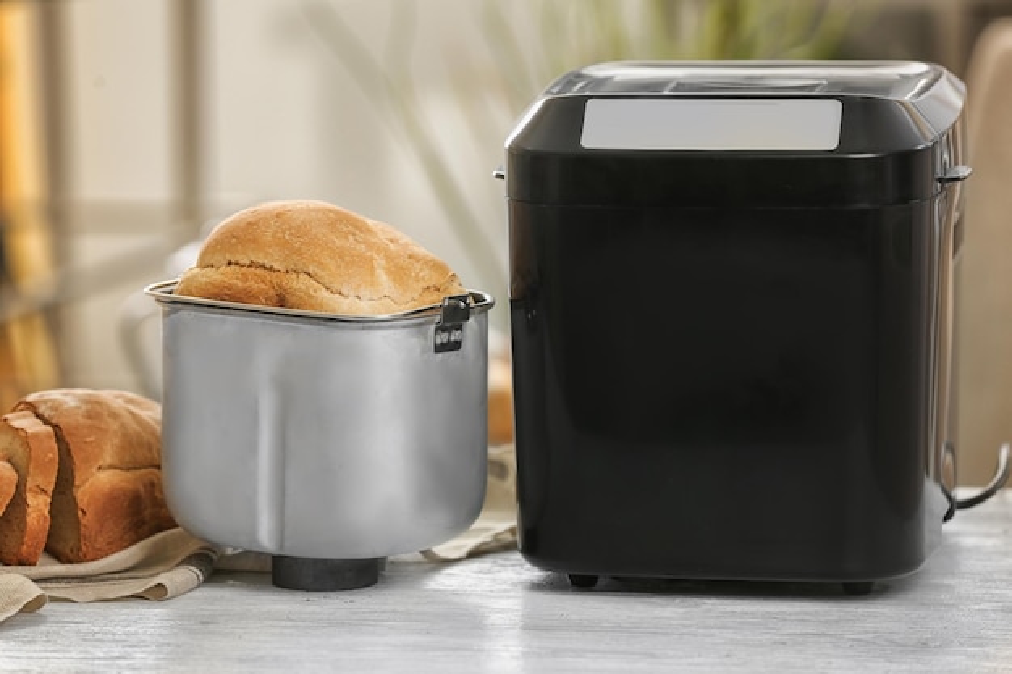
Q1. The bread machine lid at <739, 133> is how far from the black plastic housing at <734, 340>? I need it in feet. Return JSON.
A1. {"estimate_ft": 0.4}

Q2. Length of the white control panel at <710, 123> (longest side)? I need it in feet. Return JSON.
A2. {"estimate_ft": 0.5}

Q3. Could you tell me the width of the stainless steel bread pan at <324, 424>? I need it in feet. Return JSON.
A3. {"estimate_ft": 0.6}

